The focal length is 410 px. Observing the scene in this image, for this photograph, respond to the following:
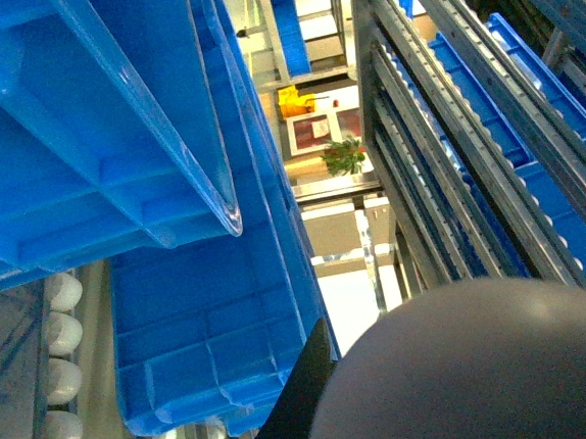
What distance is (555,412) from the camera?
2.21 inches

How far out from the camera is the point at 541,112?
1.637ft

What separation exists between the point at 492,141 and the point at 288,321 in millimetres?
518

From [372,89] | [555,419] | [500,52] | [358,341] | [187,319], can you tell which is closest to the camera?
[555,419]

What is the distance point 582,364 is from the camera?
0.059 m

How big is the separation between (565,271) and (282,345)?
462 millimetres

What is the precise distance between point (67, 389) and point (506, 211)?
24.69 inches

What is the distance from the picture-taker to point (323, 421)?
0.073 m

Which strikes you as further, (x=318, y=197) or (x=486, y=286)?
(x=318, y=197)

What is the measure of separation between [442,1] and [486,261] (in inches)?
18.19

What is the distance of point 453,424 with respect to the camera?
0.060 metres

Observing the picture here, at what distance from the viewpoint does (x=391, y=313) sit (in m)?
0.080

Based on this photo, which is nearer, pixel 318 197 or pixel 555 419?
pixel 555 419

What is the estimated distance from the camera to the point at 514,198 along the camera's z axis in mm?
620

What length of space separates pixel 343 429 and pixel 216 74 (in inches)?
19.16

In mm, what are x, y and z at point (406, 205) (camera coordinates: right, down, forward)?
(324, -39, 1157)

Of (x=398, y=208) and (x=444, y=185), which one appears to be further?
(x=398, y=208)

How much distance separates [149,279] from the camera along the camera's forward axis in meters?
0.365

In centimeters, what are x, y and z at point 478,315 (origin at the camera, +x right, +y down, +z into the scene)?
(3.2, 1.7, 6.8)

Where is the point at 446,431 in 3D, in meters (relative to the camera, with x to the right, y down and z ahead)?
(0.023, 0.032, 0.059)

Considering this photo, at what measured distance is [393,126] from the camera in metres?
1.092

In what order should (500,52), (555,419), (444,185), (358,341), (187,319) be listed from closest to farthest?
(555,419) → (358,341) → (187,319) → (500,52) → (444,185)

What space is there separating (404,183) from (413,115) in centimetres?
26.6
